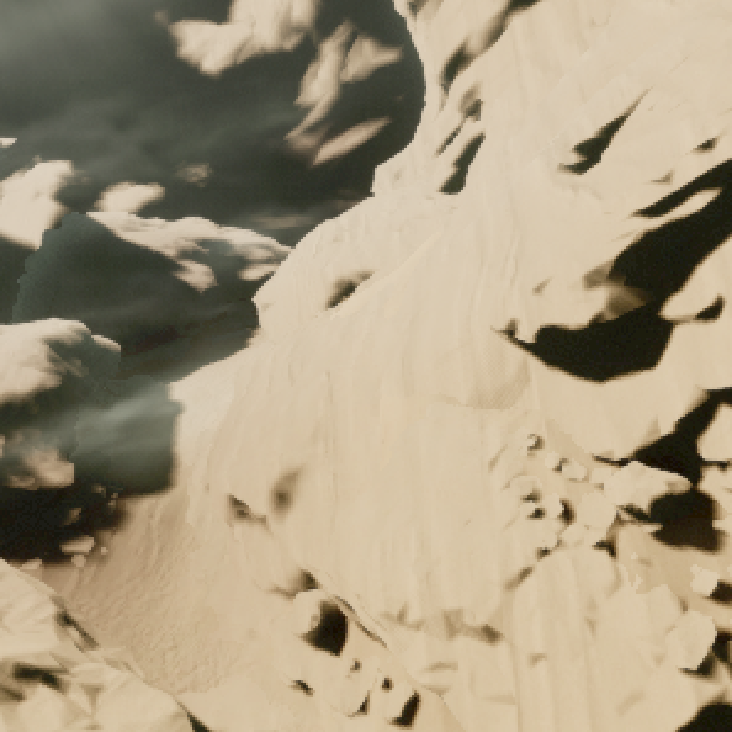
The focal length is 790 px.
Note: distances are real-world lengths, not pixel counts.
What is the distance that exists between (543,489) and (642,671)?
433cm

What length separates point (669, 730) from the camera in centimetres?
1432

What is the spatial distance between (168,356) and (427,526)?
106 feet

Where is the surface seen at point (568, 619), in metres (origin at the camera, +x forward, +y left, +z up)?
(15.77, -3.75, -4.96)

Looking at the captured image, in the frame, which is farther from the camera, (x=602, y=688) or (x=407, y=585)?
(x=407, y=585)

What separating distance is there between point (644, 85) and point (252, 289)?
3649 cm

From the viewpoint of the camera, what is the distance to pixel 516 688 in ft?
52.6

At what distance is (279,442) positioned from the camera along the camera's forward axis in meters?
22.9

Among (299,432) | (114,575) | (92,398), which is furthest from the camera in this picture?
(92,398)

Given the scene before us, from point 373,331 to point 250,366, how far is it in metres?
7.92

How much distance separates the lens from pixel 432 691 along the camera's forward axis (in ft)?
55.5

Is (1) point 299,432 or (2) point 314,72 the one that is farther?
(2) point 314,72

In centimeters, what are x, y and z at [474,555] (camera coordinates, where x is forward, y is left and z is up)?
(1715, -217, -410)

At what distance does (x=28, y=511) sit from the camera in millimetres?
27396

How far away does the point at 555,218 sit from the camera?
804 inches

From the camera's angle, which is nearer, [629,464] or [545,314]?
[629,464]

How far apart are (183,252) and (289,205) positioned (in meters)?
28.6

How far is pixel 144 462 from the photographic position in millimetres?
32332

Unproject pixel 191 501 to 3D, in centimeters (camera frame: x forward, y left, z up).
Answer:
(2902, 677, -522)

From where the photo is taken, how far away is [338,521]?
20.2 metres

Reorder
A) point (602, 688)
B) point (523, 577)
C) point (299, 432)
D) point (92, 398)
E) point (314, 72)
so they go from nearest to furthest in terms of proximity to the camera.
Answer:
1. point (602, 688)
2. point (523, 577)
3. point (299, 432)
4. point (92, 398)
5. point (314, 72)

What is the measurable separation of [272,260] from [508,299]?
37768 millimetres

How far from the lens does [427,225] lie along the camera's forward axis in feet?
113
